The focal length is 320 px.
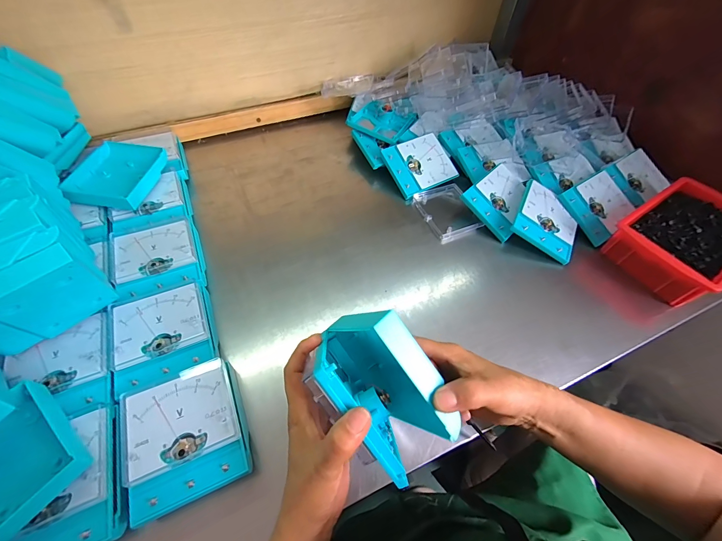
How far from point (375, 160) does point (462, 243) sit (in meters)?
0.21

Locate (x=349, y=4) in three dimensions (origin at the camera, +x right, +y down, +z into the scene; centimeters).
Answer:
(-2.1, -47.6, 57.2)

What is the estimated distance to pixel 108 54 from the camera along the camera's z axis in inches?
19.80

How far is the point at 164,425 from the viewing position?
0.31 m

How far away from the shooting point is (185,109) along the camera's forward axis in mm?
582

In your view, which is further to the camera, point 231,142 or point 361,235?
point 231,142

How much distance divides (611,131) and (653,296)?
0.32 metres

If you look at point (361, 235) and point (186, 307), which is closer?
point (186, 307)

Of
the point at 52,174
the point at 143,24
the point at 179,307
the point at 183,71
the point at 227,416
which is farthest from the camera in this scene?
the point at 183,71

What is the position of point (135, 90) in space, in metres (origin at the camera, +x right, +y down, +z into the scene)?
(-0.385, -0.309, 0.548)

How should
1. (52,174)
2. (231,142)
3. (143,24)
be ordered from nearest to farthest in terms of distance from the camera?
1. (52,174)
2. (143,24)
3. (231,142)

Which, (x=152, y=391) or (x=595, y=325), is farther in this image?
(x=595, y=325)

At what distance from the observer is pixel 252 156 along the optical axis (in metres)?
0.59

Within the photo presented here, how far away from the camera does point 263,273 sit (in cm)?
44.9

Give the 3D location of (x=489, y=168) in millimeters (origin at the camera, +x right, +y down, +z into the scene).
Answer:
(223, -178, 557)

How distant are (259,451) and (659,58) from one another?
83.7 cm

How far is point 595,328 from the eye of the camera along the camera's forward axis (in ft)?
1.46

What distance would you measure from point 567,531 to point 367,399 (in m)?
0.40

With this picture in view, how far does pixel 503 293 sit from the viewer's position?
1.482ft

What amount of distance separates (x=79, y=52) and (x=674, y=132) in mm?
1001

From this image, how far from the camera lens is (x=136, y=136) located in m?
0.55

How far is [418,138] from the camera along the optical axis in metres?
0.57

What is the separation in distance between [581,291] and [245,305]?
0.49m
